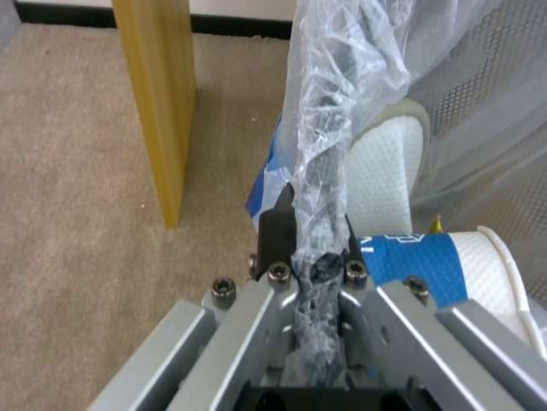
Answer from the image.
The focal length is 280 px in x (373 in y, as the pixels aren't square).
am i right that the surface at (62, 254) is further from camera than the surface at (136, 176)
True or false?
False
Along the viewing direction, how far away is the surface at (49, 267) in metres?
0.499 metres
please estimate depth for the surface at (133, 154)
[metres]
0.659 metres
